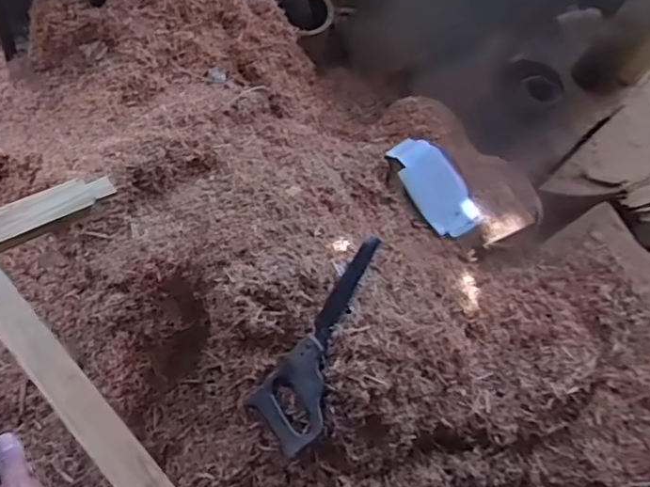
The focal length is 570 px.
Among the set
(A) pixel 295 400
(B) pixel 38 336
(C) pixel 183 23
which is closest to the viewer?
(B) pixel 38 336

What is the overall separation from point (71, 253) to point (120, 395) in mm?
266

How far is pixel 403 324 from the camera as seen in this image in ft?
3.150

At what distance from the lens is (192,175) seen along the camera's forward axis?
990 millimetres

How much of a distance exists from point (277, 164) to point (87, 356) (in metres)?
0.482

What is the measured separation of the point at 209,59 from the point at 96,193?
489 mm

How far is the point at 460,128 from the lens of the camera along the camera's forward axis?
50.96 inches

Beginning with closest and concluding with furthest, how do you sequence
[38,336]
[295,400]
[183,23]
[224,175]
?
[38,336] → [295,400] → [224,175] → [183,23]

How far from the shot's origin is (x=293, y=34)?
1248mm

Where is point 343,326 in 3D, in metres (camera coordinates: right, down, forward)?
(0.020, 0.126, 0.906)

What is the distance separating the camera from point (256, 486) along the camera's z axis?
0.904 metres

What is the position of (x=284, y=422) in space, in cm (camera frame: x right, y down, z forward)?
(-6.8, 26.6, 87.2)

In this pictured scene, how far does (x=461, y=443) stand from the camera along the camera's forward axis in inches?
39.03

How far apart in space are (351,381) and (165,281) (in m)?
0.330

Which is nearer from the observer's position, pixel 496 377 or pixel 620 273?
pixel 496 377

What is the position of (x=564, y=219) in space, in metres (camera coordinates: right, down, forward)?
(0.539, -0.062, 1.482)

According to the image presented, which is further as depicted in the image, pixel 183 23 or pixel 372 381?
pixel 183 23

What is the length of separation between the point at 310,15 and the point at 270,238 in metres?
0.725

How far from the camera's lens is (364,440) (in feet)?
3.003

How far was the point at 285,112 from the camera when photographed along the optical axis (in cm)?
116.9

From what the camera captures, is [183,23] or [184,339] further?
[183,23]

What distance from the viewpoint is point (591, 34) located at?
1.428 m

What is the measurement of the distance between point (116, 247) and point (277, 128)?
38.9 centimetres
